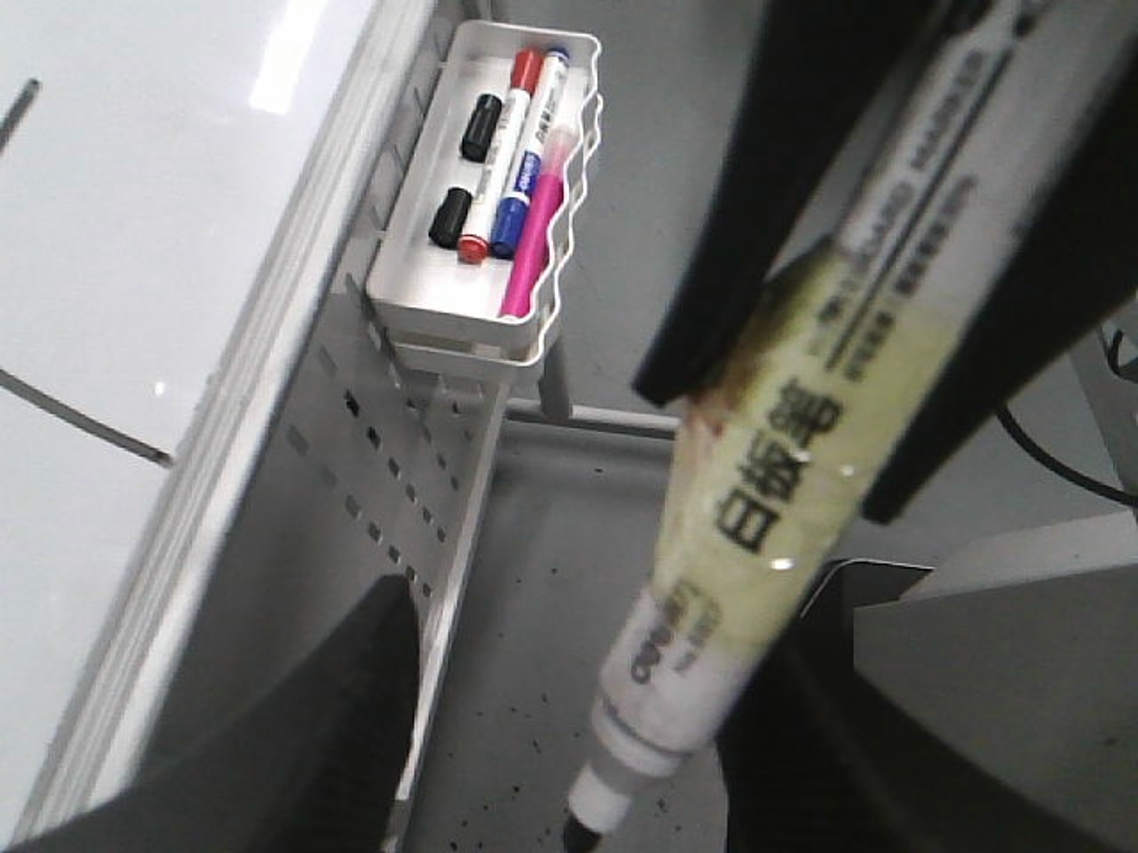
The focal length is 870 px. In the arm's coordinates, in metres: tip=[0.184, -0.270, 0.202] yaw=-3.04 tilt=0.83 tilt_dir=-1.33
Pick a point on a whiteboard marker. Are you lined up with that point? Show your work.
Whiteboard marker: at (712, 640)
Where the gripper would land if lowered straight down: (578, 663)
Offset right in the image ~ 0.019 m
Offset up in the image ~ 0.001 m
Image right, in the arm's axes = (cos(yaw), sin(yaw)) = (cos(-3.04), sin(-3.04)) = (-0.995, -0.101)
Image up, in the arm's axes = (-sin(yaw), cos(yaw)) = (0.101, -0.995)
Move = offset right * image right + offset up * image up = 0.019 * (-0.995, -0.101) + 0.001 * (0.101, -0.995) = (-0.019, -0.003) m
Target = tip + move = (0.184, -0.270) + (-0.019, -0.003) = (0.165, -0.273) m
Length of the move = sqrt((-0.019)**2 + (-0.003)**2) = 0.019 m
Lined up (within 0.02 m)? 0.019 < 0.02, so yes
